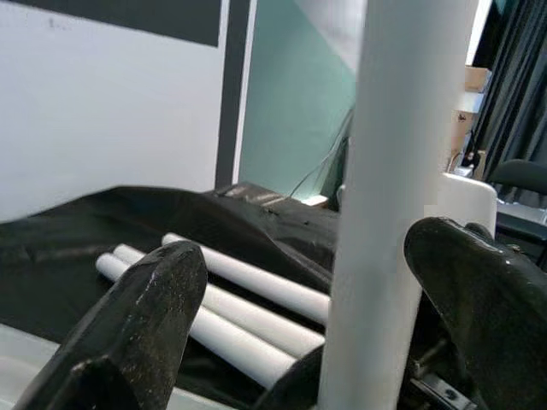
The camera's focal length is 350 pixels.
Can you estimate how far point (78, 31) is from point (187, 315), in cm?
Answer:
about 65.5 centimeters
Which is further off, point (78, 31) or point (187, 315)?
Answer:
point (78, 31)
Okay, point (222, 323) versus point (522, 336): which one's closer to the camera?
Answer:
point (522, 336)
Is the separation between point (501, 390) and the camera under 3.9 centimeters? (Y/N)
Answer:
N
Does point (373, 300) lie beyond 7.1 centimeters of the camera? (Y/N)
Answer:
Y
